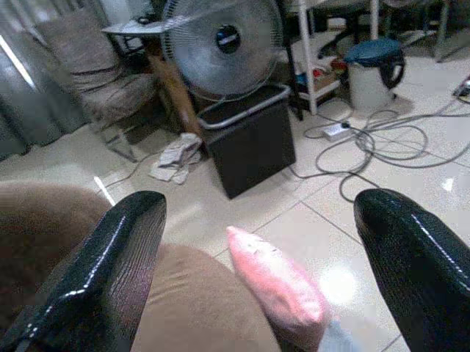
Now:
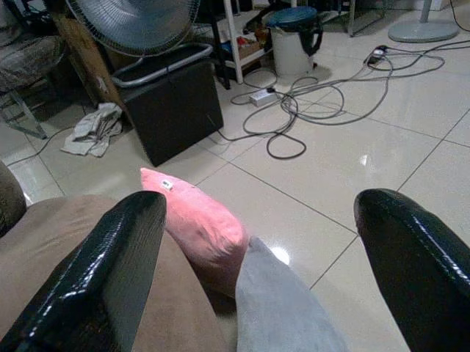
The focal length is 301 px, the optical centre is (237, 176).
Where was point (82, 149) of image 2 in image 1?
[166, 176]
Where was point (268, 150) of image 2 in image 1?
[341, 192]
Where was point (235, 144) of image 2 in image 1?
[307, 182]
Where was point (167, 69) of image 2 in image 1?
[247, 112]
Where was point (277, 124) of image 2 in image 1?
[352, 163]
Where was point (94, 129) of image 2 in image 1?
[177, 159]
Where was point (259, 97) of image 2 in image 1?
[333, 133]
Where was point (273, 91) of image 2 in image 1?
[348, 126]
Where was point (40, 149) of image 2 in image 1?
[131, 172]
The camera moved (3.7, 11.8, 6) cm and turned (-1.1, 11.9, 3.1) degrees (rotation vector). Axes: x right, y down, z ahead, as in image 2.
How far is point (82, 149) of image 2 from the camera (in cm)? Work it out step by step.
Same point in image 1: (166, 176)
Lens distortion: small
Corrected for the turn = (166, 176) rotated by (1.1, -11.9, -3.1) degrees = (96, 176)
Shift in y = 176 − 149 = 27 px
Pixels from centre = 176 − 176 = 0 px
Depth = (focal length × move down − pixels from centre × move ahead) ÷ shift = (301 × 11.8 − 0 × 6) ÷ 27 = (3551.8 − 0) ÷ 27 = 3551.8 ÷ 27 = 131.5 cm
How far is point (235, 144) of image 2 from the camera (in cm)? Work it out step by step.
Same point in image 1: (307, 182)
Lens distortion: small
Corrected for the turn = (307, 182) rotated by (1.1, -11.9, -3.1) degrees = (243, 174)
Shift in y = 174 − 144 = 30 px
Pixels from centre = 174 − 176 = -2 px
Depth = (focal length × move down − pixels from centre × move ahead) ÷ shift = (301 × 11.8 − (-2) × 6) ÷ 30 = (3551.8 − (-12)) ÷ 30 = 3563.8 ÷ 30 = 118.8 cm
